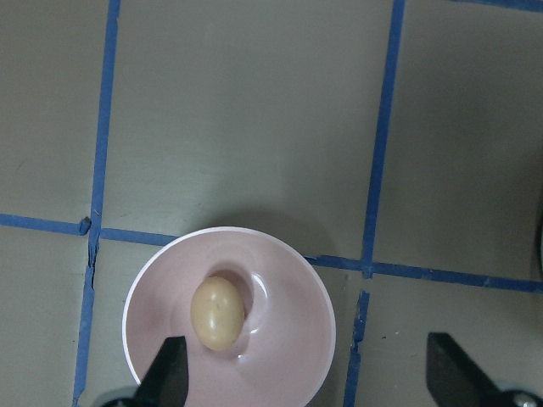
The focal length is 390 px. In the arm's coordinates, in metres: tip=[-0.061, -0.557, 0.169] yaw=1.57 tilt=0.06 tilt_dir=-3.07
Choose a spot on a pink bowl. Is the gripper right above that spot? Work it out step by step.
Pink bowl: pixel (293, 281)
Going straight down, the gripper lands at: (291, 271)
Error right in the picture ≈ 0.002 m
Error up in the picture ≈ -0.011 m
Picture right, in the arm's axes = (cos(yaw), sin(yaw)) = (cos(1.57), sin(1.57)) = (0.001, 1.000)
Picture up, in the arm's axes = (-sin(yaw), cos(yaw)) = (-1.000, 0.001)
Move = error right * picture right + error up * picture up = 0.002 * (0.001, 1.000) + (-0.011) * (-1.000, 0.001) = (0.011, 0.002) m
Goal = tip + move = (-0.061, -0.557) + (0.011, 0.002) = (-0.050, -0.555) m
Distance to move = sqrt(0.011^2 + 0.002^2) = 0.011 m
Lined up (within 0.02 m)? 0.011 < 0.02, so yes
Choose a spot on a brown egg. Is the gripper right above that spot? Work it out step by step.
Brown egg: pixel (218, 315)
Going straight down, the gripper lands at: (291, 271)
Error right in the picture ≈ -0.056 m
Error up in the picture ≈ -0.033 m
Picture right, in the arm's axes = (cos(yaw), sin(yaw)) = (cos(1.57), sin(1.57)) = (0.001, 1.000)
Picture up, in the arm's axes = (-sin(yaw), cos(yaw)) = (-1.000, 0.001)
Move = error right * picture right + error up * picture up = -0.056 * (0.001, 1.000) + (-0.033) * (-1.000, 0.001) = (0.033, -0.056) m
Goal = tip + move = (-0.061, -0.557) + (0.033, -0.056) = (-0.028, -0.613) m
Distance to move = sqrt(0.033^2 + (-0.056)^2) = 0.065 m
Lined up (within 0.02 m)? 0.065 >= 0.02, so no
